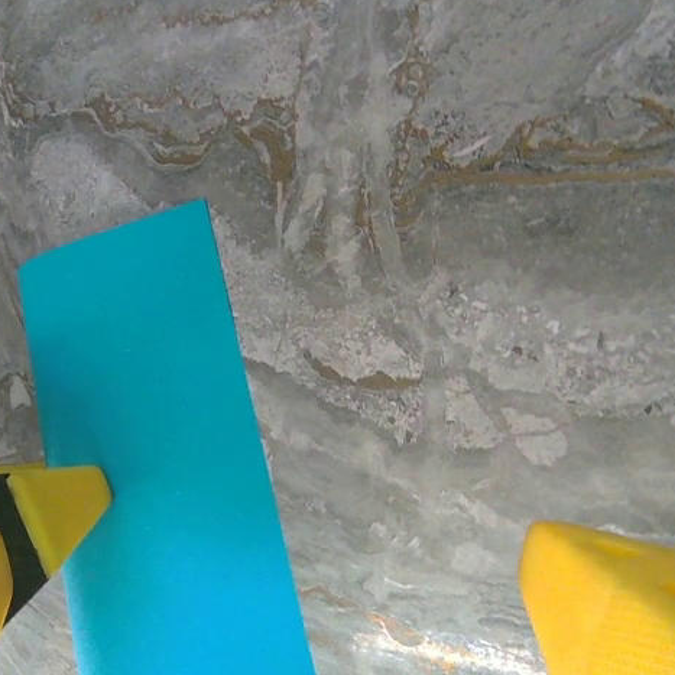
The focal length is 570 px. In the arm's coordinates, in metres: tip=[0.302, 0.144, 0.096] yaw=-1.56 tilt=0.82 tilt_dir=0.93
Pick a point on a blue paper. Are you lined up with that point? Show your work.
Blue paper: at (178, 584)
Where the gripper would land if lowered straight down: (454, 471)
Error right in the image: about -0.099 m
Error up in the image: about -0.052 m
Image right, in the arm's axes = (cos(yaw), sin(yaw)) = (cos(-1.56), sin(-1.56)) = (0.011, -1.000)
Image up, in the arm's axes = (-sin(yaw), cos(yaw)) = (1.000, 0.011)
Move = error right * image right + error up * image up = -0.099 * (0.011, -1.000) + (-0.052) * (1.000, 0.011) = (-0.053, 0.098) m
New position = tip + move = (0.302, 0.144) + (-0.053, 0.098) = (0.249, 0.242) m
Length of the move = sqrt((-0.053)^2 + 0.098^2) = 0.111 m
Lined up (within 0.02 m)? 0.111 >= 0.02, so no
